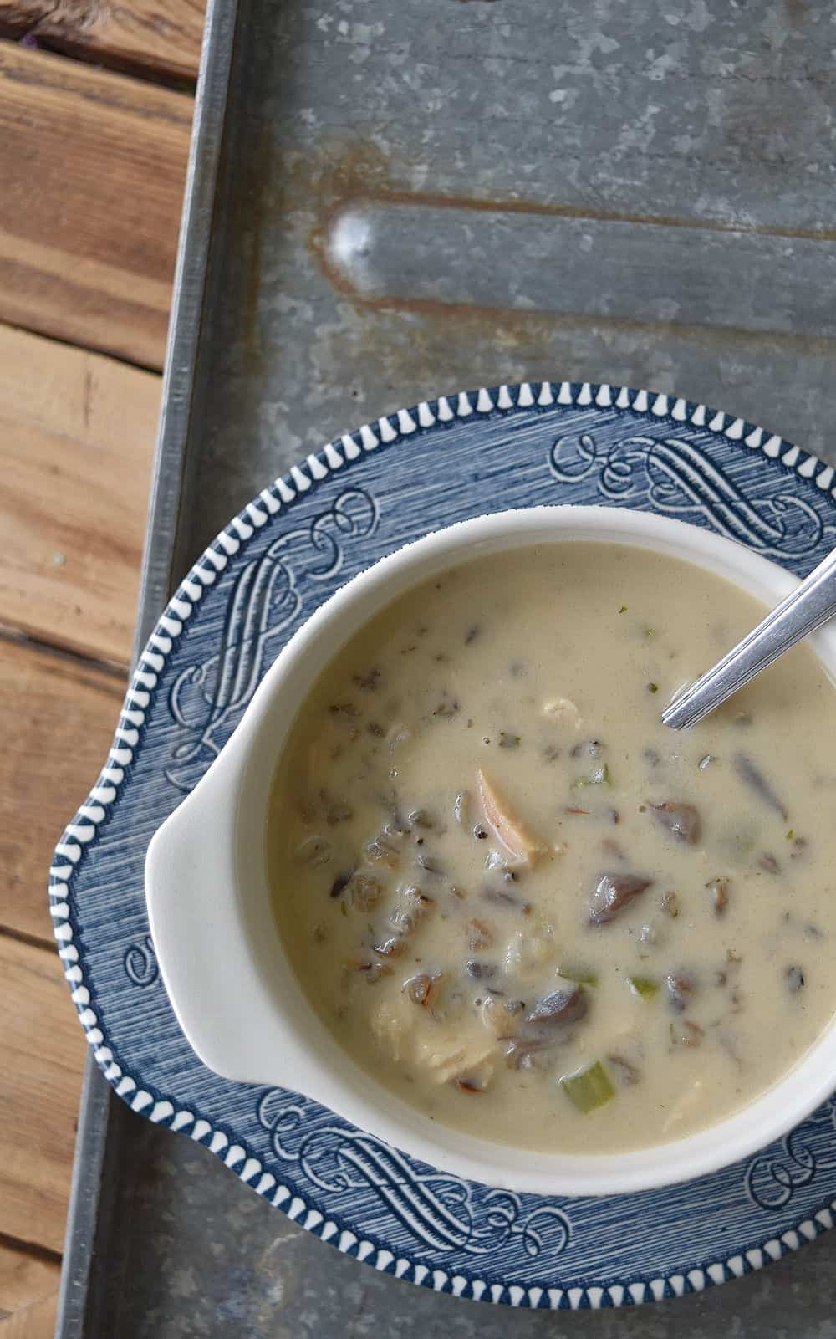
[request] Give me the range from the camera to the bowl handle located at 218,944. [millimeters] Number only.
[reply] 386
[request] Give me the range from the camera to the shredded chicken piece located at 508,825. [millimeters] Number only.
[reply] 387
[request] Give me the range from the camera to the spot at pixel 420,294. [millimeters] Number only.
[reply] 432
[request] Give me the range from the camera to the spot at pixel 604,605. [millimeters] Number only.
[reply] 389
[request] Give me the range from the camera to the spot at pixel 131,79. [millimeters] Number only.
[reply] 465
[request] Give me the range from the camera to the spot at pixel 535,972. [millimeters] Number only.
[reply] 392
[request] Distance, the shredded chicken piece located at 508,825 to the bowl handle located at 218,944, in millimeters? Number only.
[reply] 64
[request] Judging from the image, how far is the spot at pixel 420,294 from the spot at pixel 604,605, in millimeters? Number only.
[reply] 92
